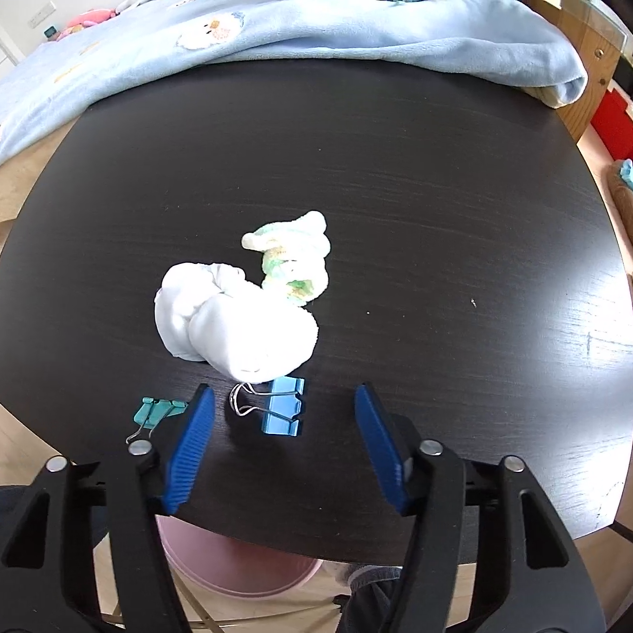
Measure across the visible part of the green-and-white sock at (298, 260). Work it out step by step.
Real size ≈ 2.9 cm
Endpoints: (262, 271), (329, 252)
Size in the image = √((329 − 262)² + (271 − 252)²) = 70 px
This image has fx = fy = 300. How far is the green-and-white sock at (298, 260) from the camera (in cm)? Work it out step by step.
Depth = focal length × real size ÷ size in the image = 300 × 2.9 ÷ 70 = 12.4 cm
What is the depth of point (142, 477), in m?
0.064
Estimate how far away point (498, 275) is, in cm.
12.7
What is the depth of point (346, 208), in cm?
15.3
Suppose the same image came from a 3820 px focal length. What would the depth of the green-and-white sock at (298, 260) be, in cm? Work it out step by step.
Depth = focal length × real size ÷ size in the image = 3820 × 2.9 ÷ 70 = 158.3 cm
